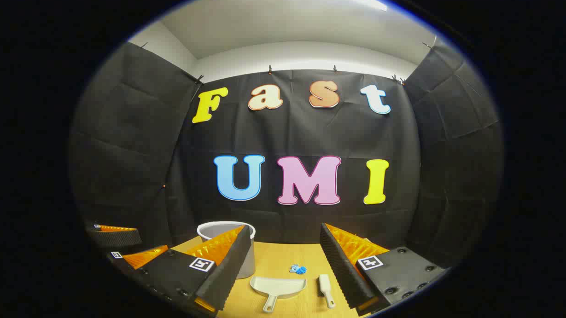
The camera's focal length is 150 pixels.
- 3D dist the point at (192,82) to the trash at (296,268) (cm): 149.0
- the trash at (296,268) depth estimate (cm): 48.4
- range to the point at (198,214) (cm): 84.7
